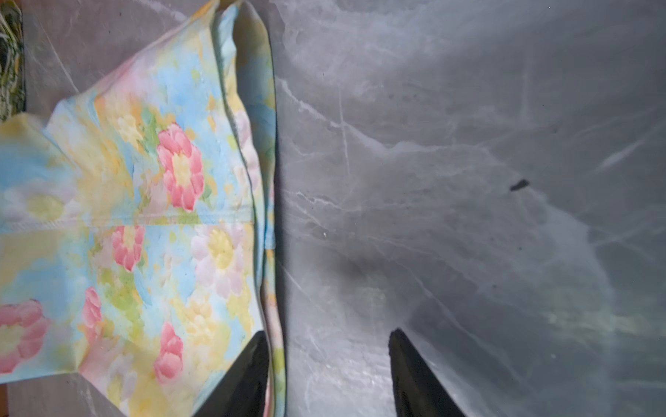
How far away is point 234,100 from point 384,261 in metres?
0.101

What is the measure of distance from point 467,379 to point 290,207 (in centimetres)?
10.3

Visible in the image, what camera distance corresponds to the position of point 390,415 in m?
0.112

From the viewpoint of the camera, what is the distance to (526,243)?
0.289 ft

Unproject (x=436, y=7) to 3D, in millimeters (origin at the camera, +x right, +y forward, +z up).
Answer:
(41, 98, 74)

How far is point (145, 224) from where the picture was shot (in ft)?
0.621

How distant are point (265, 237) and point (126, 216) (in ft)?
0.495

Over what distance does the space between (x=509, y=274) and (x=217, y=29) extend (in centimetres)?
15.9

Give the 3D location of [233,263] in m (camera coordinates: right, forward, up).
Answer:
(-0.055, 0.139, -0.029)

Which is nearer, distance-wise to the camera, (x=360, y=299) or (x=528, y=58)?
(x=528, y=58)

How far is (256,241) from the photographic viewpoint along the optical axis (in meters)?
0.133

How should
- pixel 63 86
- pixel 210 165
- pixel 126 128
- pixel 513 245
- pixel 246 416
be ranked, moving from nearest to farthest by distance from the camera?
pixel 246 416 < pixel 513 245 < pixel 210 165 < pixel 126 128 < pixel 63 86

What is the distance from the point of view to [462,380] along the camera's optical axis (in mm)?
99

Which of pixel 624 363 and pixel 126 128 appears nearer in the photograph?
pixel 624 363

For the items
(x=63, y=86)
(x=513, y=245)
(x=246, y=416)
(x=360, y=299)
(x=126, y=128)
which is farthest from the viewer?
(x=63, y=86)

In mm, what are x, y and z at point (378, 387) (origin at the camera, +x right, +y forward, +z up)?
(21, 115, -75)

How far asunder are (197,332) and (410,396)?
0.488ft

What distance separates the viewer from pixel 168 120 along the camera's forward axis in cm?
14.6

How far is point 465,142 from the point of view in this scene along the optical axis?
0.312 ft

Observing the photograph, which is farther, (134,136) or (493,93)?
(134,136)

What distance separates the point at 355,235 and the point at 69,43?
37.7 centimetres

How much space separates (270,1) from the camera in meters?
0.135

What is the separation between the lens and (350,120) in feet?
0.382
